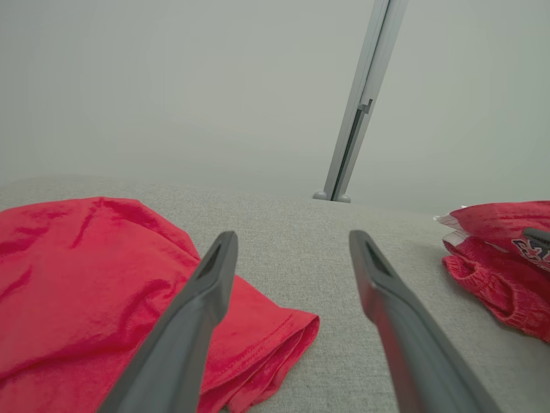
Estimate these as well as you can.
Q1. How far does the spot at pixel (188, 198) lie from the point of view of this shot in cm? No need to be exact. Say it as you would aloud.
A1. forty centimetres

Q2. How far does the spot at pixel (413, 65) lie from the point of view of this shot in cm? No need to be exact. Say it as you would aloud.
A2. sixty-five centimetres

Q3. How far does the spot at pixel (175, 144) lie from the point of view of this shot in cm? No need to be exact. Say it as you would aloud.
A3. seventy-three centimetres

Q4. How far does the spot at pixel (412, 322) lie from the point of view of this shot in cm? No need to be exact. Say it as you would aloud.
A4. six centimetres

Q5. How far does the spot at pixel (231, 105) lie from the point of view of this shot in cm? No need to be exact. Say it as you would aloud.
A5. sixty-nine centimetres

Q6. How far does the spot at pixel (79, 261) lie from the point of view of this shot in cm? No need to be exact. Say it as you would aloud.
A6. nineteen centimetres

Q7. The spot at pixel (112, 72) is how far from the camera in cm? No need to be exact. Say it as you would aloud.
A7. sixty-five centimetres

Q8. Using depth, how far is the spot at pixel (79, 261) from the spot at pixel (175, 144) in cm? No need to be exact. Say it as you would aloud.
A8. fifty-eight centimetres

